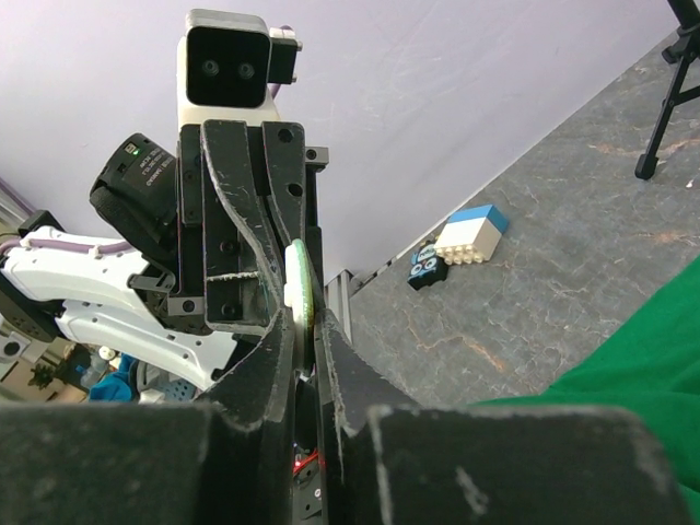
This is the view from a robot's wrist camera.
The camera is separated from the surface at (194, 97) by 24.2 cm.
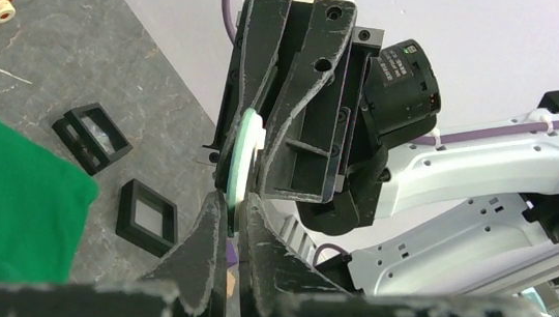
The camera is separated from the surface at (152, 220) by 49.6 cm.
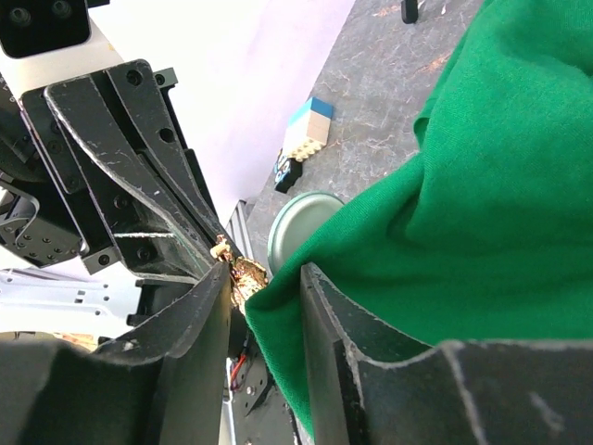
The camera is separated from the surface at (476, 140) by 16.3 cm.
